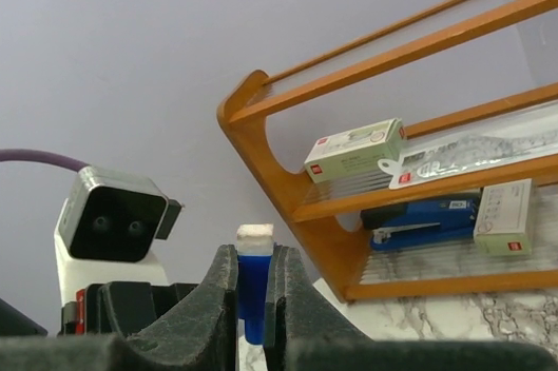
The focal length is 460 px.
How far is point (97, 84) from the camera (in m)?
0.549
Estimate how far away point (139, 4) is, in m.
0.539
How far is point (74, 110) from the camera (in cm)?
54.9
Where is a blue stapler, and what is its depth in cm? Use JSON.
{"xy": [418, 222], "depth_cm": 59.1}
